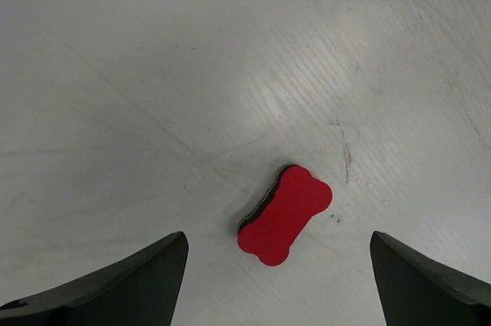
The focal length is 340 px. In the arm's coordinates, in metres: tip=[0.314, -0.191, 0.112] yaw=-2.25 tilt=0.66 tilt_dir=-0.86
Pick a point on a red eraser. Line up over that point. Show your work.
Red eraser: pixel (298, 195)
Where the gripper would land: (260, 190)
Error right in the image ≈ 0.025 m
Error up in the image ≈ -0.001 m
Image right, in the arm's axes = (cos(yaw), sin(yaw)) = (cos(-2.25), sin(-2.25)) = (-0.628, -0.778)
Image up, in the arm's axes = (-sin(yaw), cos(yaw)) = (0.778, -0.628)
Move = error right × image right + error up × image up = 0.025 × (-0.628, -0.778) + (-0.001) × (0.778, -0.628) = (-0.016, -0.019) m
Goal = tip + move = (0.314, -0.191) + (-0.016, -0.019) = (0.298, -0.210) m
Distance to move = √((-0.016)² + (-0.019)²) = 0.025 m
Lined up before the move (within 0.02 m)? 0.025 ≥ 0.02, so no
